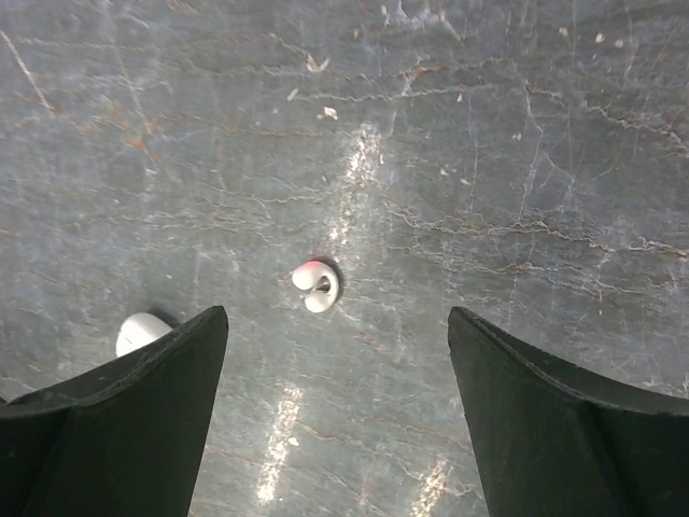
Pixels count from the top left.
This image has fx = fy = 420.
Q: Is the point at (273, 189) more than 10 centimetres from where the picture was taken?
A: Yes
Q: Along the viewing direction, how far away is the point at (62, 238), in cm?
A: About 31.4 centimetres.
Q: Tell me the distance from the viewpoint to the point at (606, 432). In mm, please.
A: Somewhere near 62 millimetres.
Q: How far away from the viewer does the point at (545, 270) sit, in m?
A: The point at (545, 270) sits about 0.189 metres away.
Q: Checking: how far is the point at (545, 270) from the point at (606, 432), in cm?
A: Approximately 13.9 centimetres.
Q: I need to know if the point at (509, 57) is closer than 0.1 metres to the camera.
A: No
